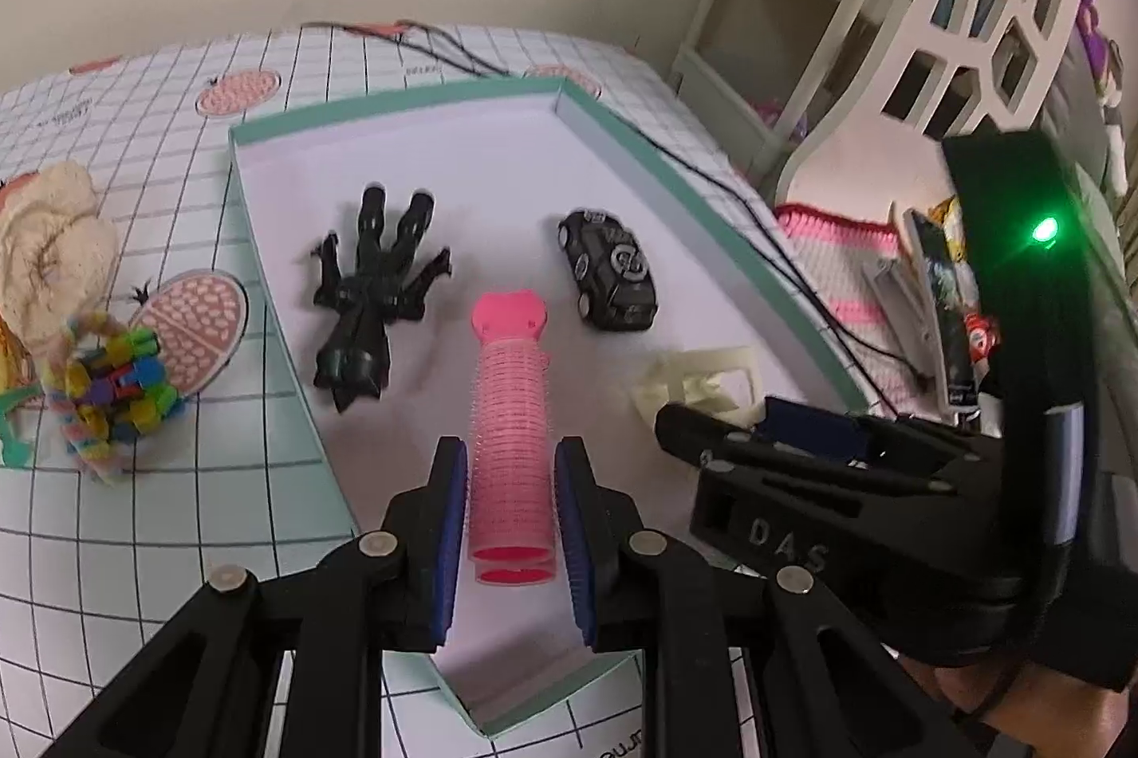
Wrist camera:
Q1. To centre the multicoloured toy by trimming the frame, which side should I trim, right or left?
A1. Right

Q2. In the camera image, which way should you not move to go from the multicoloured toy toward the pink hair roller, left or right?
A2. Left

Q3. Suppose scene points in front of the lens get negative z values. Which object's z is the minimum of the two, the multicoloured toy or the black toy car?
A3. The black toy car

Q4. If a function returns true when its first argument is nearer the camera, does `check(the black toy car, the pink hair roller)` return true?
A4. No

